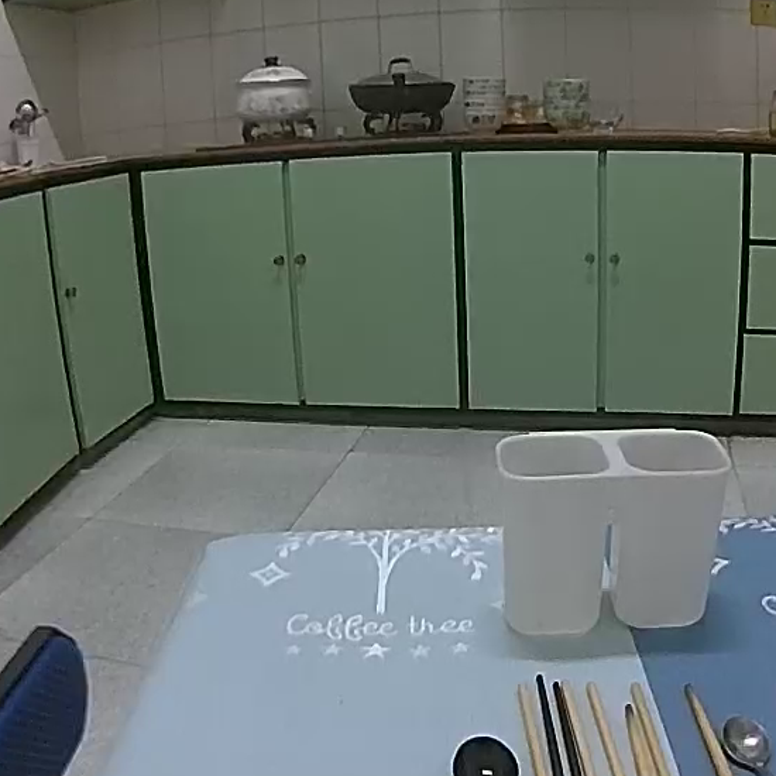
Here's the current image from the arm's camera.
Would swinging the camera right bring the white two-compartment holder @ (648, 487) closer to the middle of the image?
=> Yes.
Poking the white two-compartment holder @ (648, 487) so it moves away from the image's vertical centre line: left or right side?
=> Left.
